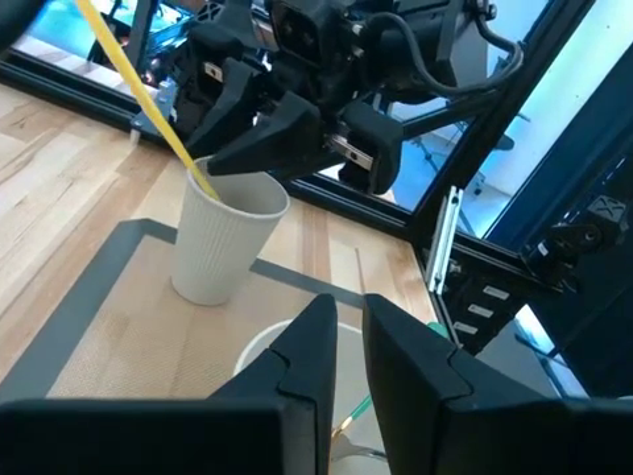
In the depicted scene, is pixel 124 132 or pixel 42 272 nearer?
pixel 42 272

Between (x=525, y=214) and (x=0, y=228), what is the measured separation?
268.5 cm

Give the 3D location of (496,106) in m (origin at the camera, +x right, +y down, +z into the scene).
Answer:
(0.229, -0.167, 0.546)

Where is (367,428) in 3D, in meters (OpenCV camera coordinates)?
(0.036, 0.136, 0.302)

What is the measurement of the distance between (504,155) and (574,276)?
2732 millimetres

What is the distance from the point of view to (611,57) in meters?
2.392

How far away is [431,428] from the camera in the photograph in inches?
2.44

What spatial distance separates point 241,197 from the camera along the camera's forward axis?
383mm

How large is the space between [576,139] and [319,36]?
2587mm

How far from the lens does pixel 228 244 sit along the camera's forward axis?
339 mm

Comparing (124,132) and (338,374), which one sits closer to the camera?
(338,374)

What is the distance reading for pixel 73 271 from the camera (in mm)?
349

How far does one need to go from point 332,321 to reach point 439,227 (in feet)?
1.812

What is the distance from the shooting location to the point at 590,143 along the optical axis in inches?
90.09

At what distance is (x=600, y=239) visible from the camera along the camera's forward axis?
2.137 feet

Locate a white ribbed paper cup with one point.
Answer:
[224, 238]

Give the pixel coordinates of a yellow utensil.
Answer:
[135,82]

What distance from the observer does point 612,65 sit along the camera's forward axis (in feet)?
7.772

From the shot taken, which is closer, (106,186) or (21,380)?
(21,380)
